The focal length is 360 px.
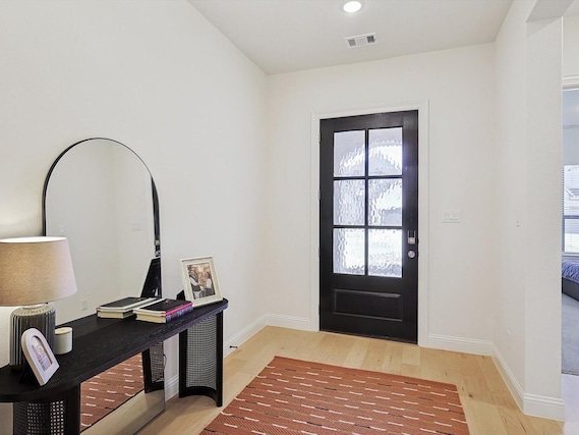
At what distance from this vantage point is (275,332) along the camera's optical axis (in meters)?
3.64

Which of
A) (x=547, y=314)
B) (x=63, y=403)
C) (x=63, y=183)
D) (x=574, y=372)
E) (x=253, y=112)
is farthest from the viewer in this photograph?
(x=253, y=112)

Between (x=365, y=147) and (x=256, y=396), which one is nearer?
(x=256, y=396)

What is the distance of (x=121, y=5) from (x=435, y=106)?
259 centimetres

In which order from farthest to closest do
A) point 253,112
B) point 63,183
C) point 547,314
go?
point 253,112 > point 547,314 > point 63,183

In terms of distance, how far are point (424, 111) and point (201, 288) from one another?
2481mm

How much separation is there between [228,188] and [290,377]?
1574 mm

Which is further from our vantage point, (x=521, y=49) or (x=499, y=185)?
(x=499, y=185)

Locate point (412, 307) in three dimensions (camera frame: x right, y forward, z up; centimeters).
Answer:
(114, 338, -83)

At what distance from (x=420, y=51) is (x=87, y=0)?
268 cm

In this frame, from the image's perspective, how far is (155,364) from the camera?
216 cm

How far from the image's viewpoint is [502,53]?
2834 millimetres

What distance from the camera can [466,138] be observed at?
10.5 feet

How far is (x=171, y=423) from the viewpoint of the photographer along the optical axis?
2.07m

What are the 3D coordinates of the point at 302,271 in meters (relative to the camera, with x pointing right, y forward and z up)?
(0.13, 3.72, -0.55)

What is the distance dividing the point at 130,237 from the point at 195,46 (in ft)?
4.95

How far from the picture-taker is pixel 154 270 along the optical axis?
7.17 ft

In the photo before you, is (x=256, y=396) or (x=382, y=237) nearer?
(x=256, y=396)

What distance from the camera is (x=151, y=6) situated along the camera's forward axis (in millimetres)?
2191

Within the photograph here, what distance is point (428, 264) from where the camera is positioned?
331 centimetres

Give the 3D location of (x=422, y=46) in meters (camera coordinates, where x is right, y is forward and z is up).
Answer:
(1.15, 3.18, 1.48)

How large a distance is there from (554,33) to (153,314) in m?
2.74

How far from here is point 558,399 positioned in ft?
7.10
